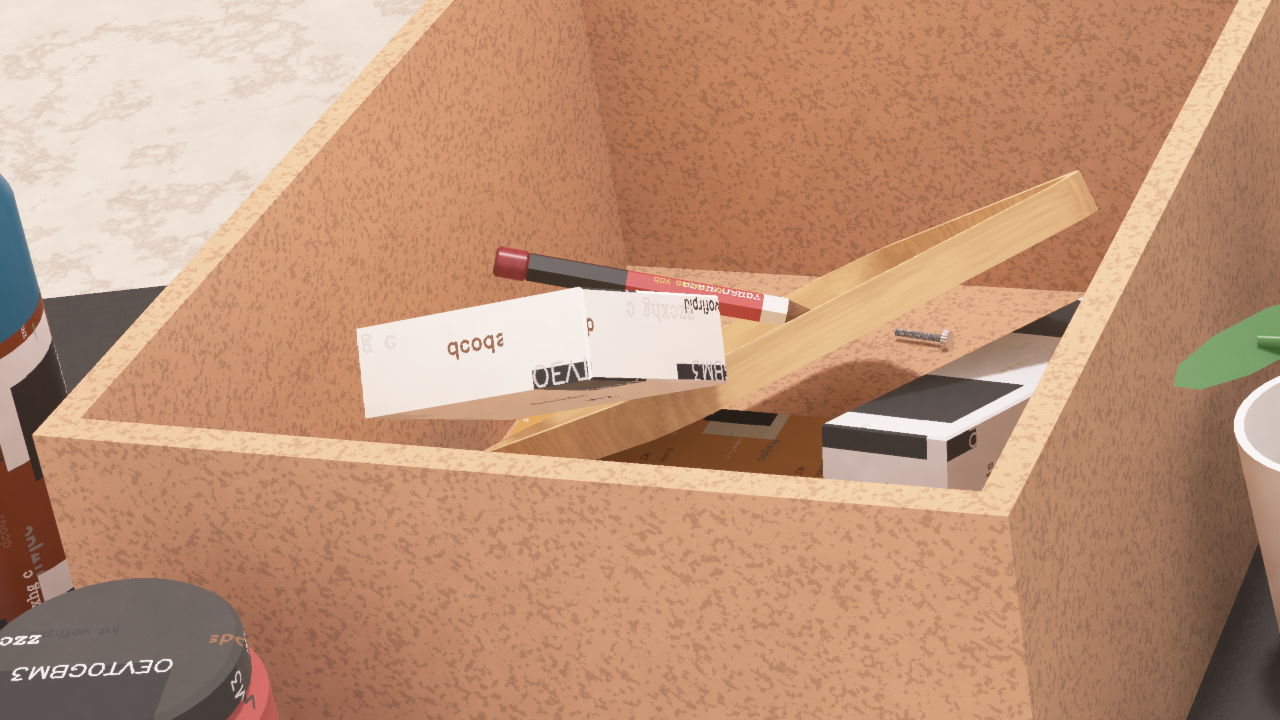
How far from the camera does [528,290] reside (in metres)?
1.39

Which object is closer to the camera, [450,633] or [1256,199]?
[450,633]

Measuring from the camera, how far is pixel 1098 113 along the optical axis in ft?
4.46

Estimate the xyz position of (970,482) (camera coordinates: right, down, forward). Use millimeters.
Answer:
(102, 38, 1149)

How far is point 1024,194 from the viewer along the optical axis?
125.5cm

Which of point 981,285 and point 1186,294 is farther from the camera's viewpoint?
point 981,285

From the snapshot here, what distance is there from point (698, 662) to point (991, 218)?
22.1 cm

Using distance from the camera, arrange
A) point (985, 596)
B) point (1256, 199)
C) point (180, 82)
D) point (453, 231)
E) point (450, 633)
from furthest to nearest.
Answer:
1. point (180, 82)
2. point (453, 231)
3. point (1256, 199)
4. point (450, 633)
5. point (985, 596)

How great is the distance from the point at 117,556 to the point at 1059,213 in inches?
12.84

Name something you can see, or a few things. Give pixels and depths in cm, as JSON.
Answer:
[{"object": "pencil", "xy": [623, 279], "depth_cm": 126.6}, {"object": "bolt", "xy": [942, 338], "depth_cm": 137.8}]

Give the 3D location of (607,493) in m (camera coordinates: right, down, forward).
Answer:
(-0.009, 0.037, 1.023)

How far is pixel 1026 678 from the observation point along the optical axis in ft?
3.29

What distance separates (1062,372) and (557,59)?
0.41 metres

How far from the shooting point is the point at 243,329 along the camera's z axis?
1185 millimetres

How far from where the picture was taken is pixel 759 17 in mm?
1390

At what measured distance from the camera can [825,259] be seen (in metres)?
1.44

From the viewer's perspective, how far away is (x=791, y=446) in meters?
1.29

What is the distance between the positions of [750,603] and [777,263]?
0.43m
